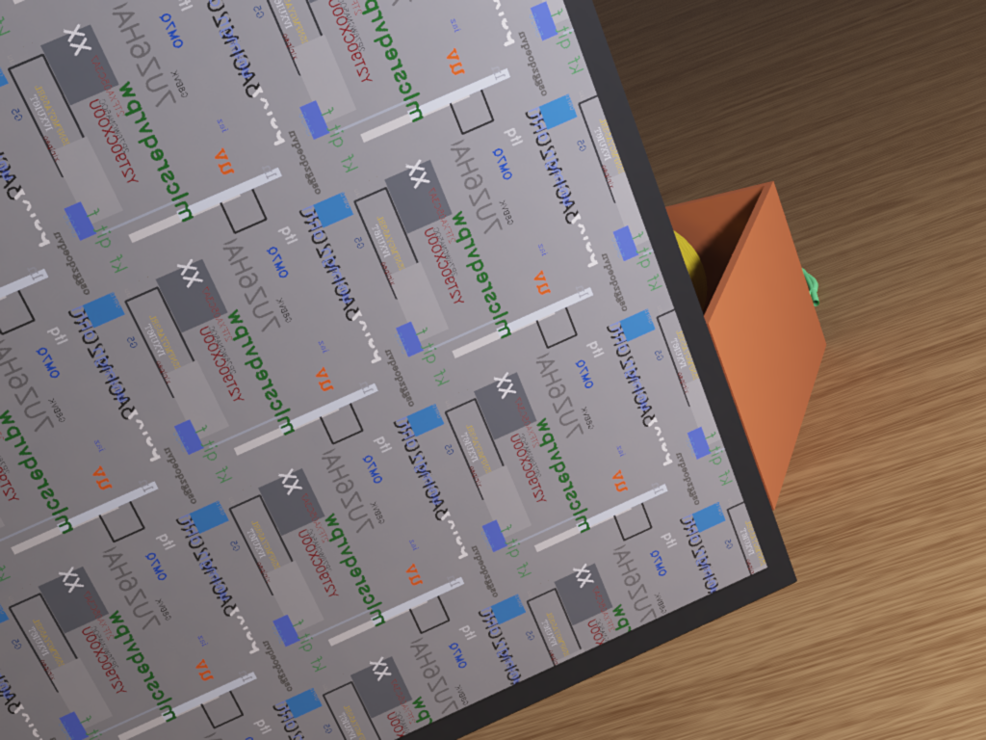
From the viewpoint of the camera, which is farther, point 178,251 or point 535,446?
point 535,446

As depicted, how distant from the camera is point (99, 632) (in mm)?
538

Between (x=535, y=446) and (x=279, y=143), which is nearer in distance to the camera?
(x=279, y=143)

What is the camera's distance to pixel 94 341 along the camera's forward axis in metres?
0.507

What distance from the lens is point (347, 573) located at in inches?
21.66

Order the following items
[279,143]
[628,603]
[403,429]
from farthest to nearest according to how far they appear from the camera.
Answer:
[628,603] → [403,429] → [279,143]

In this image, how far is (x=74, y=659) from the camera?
53.9cm

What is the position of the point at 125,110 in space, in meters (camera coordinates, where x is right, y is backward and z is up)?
(-0.112, -0.487, 0.079)

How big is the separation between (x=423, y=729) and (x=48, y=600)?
0.141 m

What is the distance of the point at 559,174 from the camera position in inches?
20.56

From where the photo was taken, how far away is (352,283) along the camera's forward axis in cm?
51.9

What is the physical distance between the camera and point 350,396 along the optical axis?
53.1cm

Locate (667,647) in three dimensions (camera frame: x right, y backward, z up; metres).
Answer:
(0.089, -0.813, -0.141)

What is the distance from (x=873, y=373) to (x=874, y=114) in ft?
1.696

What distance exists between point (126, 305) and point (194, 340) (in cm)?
2.4

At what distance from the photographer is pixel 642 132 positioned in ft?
5.483

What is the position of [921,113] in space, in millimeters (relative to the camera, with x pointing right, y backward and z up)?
(376, -1399, 225)

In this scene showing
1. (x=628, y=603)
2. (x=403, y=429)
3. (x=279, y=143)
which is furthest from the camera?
(x=628, y=603)

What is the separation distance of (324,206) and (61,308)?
8.9 cm

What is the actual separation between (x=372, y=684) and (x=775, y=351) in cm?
45.7

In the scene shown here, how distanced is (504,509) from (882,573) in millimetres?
316

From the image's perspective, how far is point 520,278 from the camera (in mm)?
530
